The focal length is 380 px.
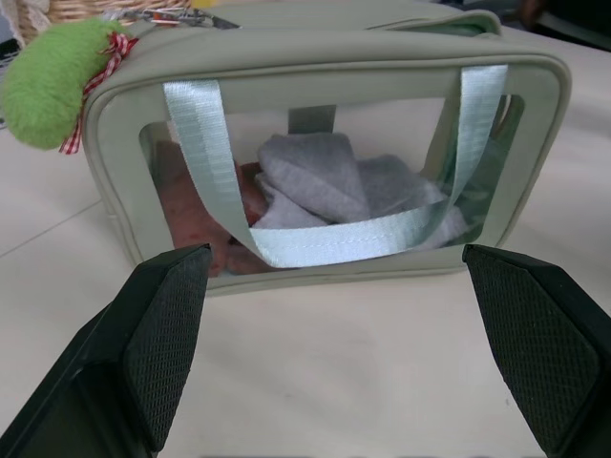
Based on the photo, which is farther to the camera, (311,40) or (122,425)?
(311,40)

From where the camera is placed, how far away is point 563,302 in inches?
2.62

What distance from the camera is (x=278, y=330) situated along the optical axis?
234 millimetres

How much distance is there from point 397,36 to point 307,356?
6.97 inches

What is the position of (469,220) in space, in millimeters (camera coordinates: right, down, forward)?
(108, -8, 246)

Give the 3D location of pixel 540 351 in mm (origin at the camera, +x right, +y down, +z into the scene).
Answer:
(45, 22, 70)

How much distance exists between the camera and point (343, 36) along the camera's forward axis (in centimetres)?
16.9

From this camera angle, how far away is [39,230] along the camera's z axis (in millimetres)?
289

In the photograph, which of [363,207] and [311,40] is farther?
[363,207]

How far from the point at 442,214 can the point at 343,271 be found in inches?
3.00

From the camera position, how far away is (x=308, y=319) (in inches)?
9.45

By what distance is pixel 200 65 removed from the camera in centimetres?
16.3

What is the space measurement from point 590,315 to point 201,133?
6.28 inches

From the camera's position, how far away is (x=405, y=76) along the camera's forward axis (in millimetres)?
177

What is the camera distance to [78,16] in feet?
1.234

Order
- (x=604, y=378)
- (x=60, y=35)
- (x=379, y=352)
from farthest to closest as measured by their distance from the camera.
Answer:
(x=379, y=352)
(x=60, y=35)
(x=604, y=378)

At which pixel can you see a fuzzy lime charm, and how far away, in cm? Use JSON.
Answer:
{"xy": [52, 81], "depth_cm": 15.0}

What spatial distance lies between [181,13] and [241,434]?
241 mm
